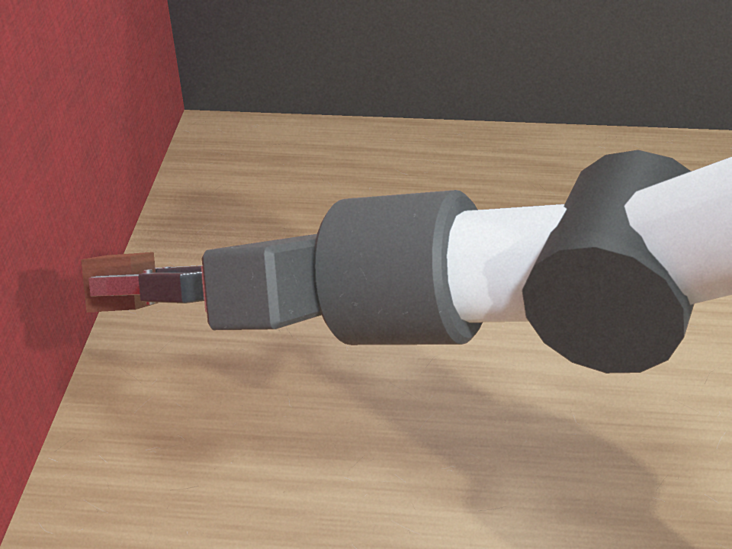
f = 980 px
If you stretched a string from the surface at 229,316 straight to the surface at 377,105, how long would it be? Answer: Approximately 54.9 centimetres.
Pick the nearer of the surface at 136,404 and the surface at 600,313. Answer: The surface at 600,313.
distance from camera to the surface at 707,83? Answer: Approximately 89.5 centimetres.
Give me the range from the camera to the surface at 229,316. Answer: Approximately 42.7 centimetres.
